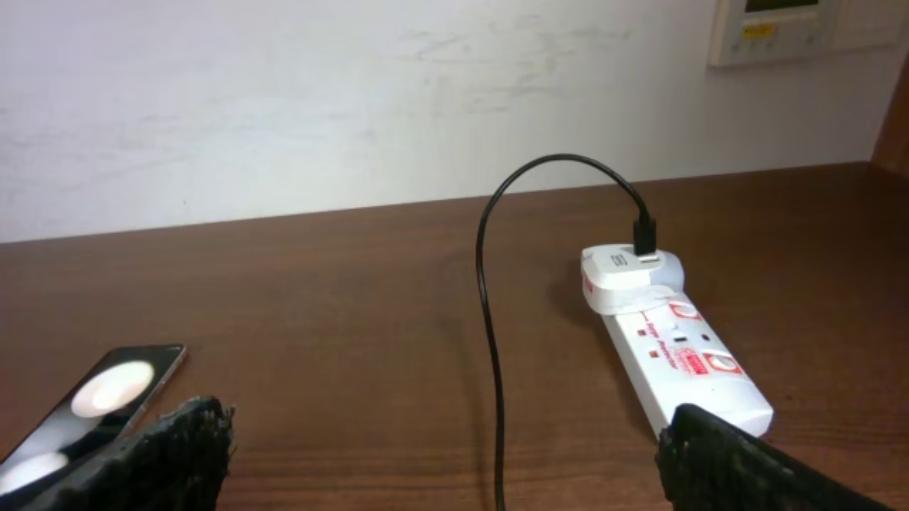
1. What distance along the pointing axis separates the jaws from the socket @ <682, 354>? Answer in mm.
About 177 millimetres.
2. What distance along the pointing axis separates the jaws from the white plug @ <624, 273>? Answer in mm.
About 229 millimetres.
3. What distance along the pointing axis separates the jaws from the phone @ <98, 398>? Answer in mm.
About 196 millimetres.
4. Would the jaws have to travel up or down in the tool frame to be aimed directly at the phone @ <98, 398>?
Down.
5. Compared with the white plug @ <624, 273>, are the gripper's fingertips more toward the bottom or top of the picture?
Bottom.
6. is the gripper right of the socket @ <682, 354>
No.
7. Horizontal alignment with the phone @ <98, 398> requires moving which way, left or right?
Left.
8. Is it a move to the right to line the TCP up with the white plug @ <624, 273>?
Yes.
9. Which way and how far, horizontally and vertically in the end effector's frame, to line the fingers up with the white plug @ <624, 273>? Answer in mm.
125 millimetres to the right, 81 millimetres down.
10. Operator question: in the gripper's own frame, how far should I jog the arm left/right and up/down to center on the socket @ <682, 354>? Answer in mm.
152 millimetres to the right, 114 millimetres down.
